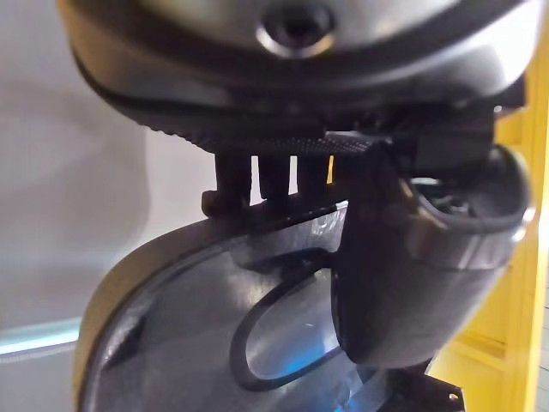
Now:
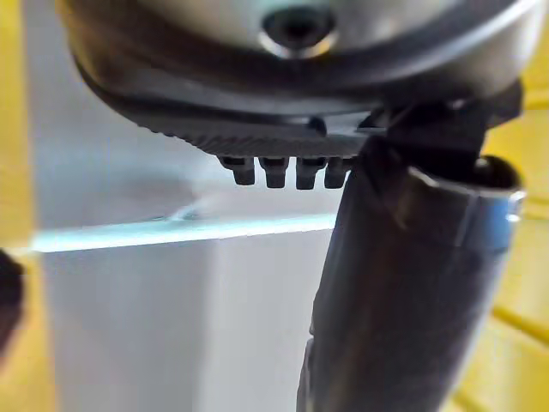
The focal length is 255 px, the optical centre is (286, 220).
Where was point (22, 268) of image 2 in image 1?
out of view
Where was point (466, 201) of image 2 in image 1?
on the gripper
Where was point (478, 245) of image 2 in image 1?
on the gripper
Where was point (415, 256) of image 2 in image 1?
on the gripper
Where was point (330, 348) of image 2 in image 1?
on the gripper
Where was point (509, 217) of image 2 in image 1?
on the gripper
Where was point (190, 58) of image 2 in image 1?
on the gripper
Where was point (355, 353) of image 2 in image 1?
on the gripper
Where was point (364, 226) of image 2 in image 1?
on the gripper
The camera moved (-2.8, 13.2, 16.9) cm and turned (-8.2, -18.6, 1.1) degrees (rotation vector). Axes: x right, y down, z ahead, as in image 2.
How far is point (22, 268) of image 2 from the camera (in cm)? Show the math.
Same point in image 1: out of view, so can't triangulate
Depth by eye ≈ 24.1 cm
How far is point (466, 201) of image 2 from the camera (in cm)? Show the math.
Same point in image 1: it moves with the camera, so can't triangulate
Depth by eye ≈ 4.4 cm
